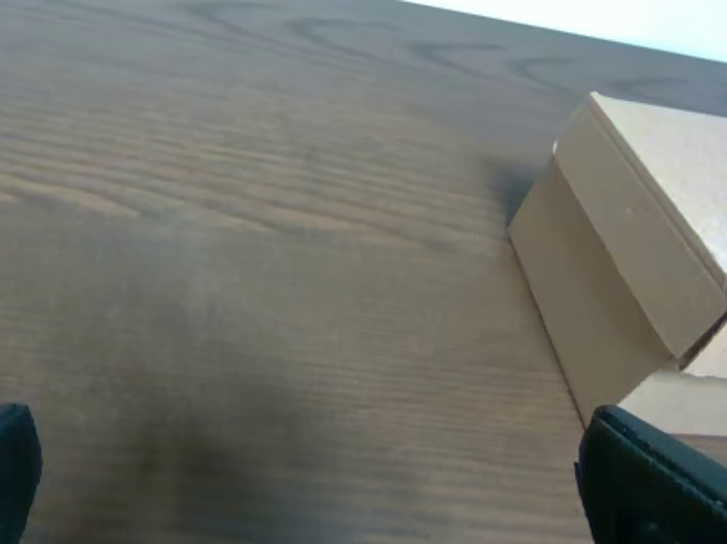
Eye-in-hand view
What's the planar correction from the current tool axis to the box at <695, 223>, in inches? 5.9 in right; 0.9 in down
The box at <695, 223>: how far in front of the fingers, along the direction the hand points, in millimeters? 131 mm
